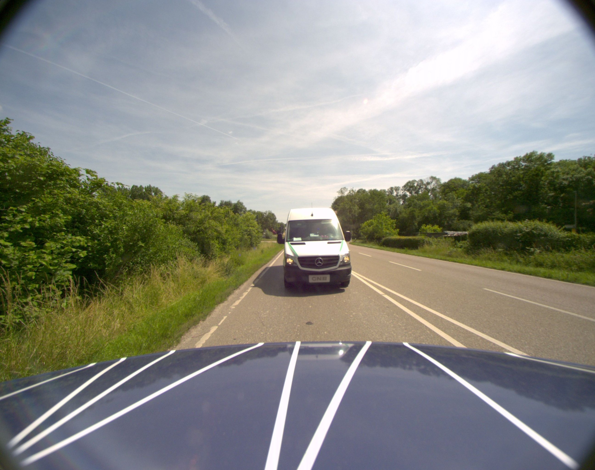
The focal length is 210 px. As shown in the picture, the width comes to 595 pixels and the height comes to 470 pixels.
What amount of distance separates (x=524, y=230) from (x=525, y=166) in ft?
177

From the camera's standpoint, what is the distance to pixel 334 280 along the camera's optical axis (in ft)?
19.2

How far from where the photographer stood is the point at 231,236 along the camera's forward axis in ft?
51.4

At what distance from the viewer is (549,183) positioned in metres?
39.3

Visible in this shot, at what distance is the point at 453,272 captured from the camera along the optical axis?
9.09m

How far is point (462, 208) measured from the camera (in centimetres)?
5848

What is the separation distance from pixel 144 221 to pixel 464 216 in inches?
2885

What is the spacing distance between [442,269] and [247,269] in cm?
929

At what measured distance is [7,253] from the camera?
3.43 metres

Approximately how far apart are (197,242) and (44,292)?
801 centimetres

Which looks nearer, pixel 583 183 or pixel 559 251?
pixel 559 251

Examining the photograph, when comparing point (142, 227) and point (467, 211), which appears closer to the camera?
point (142, 227)

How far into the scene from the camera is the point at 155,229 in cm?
523

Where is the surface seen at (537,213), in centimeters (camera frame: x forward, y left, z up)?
(3941, -4511, 458)

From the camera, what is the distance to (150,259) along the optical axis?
19.9ft

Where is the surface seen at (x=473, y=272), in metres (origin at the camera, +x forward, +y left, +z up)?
(9.13, -7.63, -1.55)

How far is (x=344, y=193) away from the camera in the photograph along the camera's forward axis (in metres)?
65.3

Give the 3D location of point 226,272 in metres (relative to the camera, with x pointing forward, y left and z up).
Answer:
(10.30, 3.57, -1.76)

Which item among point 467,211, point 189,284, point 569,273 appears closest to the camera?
point 189,284

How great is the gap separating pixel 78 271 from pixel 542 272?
15089 mm

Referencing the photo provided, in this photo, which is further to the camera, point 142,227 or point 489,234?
point 489,234

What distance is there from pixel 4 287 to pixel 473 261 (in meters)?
16.9

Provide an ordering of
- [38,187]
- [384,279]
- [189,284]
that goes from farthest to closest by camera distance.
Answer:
[384,279], [189,284], [38,187]
